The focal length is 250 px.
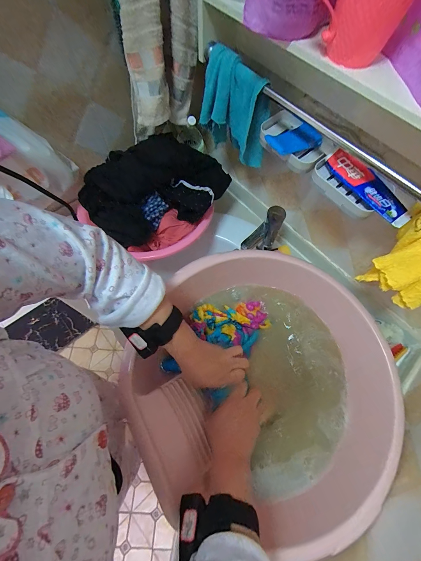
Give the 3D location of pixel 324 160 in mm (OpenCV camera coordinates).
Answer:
(200, -211, 435)

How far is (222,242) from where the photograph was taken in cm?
75.5

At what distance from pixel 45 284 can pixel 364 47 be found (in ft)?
1.49

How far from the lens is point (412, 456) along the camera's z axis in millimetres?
412

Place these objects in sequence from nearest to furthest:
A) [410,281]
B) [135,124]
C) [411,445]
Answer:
[410,281], [411,445], [135,124]

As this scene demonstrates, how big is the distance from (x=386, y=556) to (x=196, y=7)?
33.51 inches

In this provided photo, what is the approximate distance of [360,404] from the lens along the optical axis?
528 mm

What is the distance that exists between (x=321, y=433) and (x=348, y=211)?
410mm

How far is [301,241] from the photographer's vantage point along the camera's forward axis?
0.73m

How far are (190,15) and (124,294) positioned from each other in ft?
1.59

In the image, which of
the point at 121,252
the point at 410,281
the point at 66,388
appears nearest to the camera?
the point at 66,388

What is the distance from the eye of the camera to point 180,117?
556 millimetres

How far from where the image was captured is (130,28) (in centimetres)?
39.7

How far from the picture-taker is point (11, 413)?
19.6cm

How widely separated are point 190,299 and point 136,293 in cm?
25.3

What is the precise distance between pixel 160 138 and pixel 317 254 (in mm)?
516

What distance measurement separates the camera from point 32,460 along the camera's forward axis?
197 mm

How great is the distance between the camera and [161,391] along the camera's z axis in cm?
43.6

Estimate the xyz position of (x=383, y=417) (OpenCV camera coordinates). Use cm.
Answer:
(34.2, 26.8, 49.9)

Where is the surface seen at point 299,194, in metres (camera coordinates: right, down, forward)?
(0.222, -0.216, 0.624)

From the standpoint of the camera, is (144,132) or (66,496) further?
(144,132)

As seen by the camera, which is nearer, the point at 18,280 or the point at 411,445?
the point at 18,280

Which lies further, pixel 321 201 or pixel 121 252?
pixel 321 201
